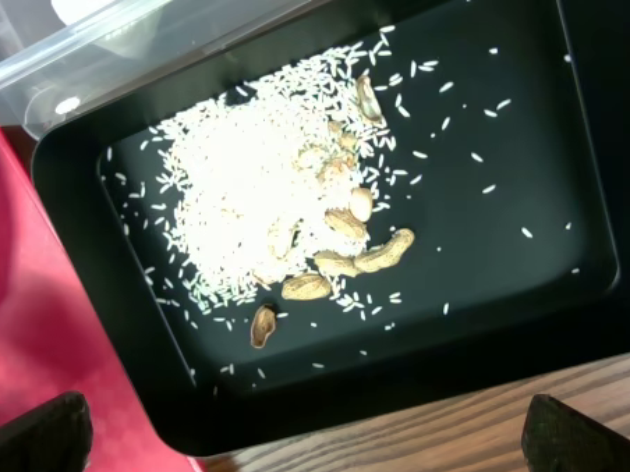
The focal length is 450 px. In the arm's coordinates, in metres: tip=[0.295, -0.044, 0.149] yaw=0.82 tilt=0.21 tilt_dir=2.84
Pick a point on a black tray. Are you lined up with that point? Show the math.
Black tray: pixel (569, 297)
Going straight down, the gripper lands at: (334, 248)
Error right in the image ≈ 0.123 m
Error up in the image ≈ -0.022 m
Image right, in the arm's axes = (cos(yaw), sin(yaw)) = (cos(0.82), sin(0.82)) = (0.682, 0.731)
Image up, in the arm's axes = (-sin(yaw), cos(yaw)) = (-0.731, 0.682)
Move = error right × image right + error up × image up = 0.123 × (0.682, 0.731) + (-0.022) × (-0.731, 0.682) = (0.100, 0.075) m
Goal = tip + move = (0.295, -0.044) + (0.100, 0.075) = (0.395, 0.031) m
Distance to move = √(0.100² + 0.075²) = 0.125 m
Lined up (within 0.02 m)? 0.125 ≥ 0.02, so no
